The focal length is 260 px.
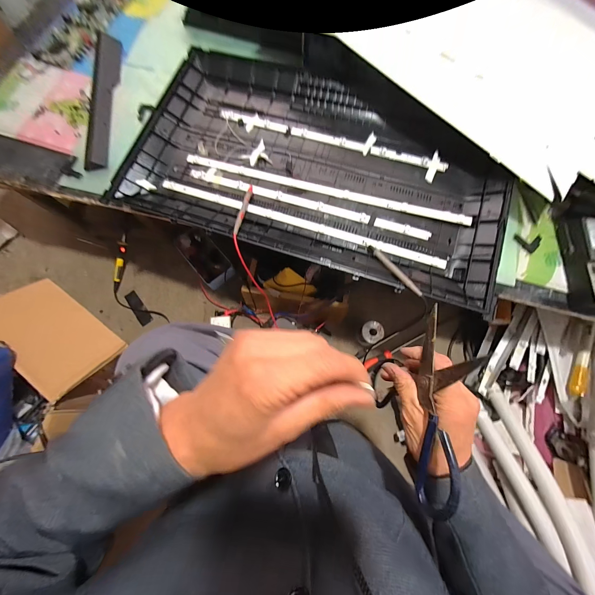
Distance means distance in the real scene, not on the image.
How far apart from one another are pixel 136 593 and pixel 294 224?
0.486 meters

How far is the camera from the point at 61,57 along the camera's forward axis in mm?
611

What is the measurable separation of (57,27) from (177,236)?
560 mm

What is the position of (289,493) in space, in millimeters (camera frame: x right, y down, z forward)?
(-8, 209, 275)

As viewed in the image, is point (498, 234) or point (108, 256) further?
point (108, 256)

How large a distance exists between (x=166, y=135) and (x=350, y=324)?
63.9 cm

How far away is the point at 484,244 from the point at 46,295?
30.65 inches

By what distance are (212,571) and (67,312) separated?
1.572 ft

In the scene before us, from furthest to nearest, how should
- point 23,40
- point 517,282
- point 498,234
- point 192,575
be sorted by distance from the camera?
point 23,40 → point 517,282 → point 498,234 → point 192,575

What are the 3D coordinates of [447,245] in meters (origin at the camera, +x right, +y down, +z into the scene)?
(0.279, -0.096, 0.479)

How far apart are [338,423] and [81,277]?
0.846 metres

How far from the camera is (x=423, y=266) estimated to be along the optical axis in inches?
18.41

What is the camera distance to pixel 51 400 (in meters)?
0.407

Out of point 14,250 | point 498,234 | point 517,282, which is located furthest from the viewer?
point 14,250

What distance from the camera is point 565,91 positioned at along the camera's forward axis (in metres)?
0.498

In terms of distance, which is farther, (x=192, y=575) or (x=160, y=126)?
(x=160, y=126)

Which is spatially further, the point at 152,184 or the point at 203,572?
the point at 152,184

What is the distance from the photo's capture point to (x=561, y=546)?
1.421 ft

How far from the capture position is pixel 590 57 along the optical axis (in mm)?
518

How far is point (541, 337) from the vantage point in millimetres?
631

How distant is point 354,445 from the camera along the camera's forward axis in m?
0.405

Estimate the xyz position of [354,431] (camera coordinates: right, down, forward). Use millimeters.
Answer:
(99, 233, 446)

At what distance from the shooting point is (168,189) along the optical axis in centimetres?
52.9
